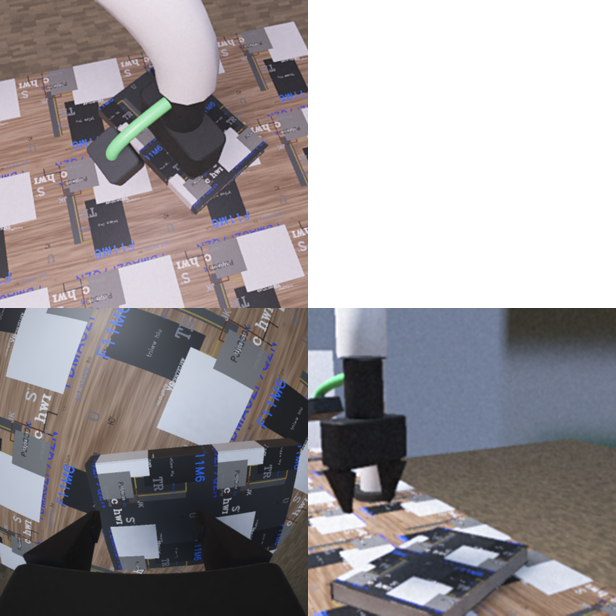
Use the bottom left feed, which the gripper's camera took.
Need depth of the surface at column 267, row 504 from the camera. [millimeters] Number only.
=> 233
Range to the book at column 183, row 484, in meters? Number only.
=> 0.220
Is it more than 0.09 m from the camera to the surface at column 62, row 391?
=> yes
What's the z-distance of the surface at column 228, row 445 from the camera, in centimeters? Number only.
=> 22.1
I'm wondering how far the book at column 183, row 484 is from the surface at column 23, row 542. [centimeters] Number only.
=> 28.0
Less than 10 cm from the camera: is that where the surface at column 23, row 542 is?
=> no
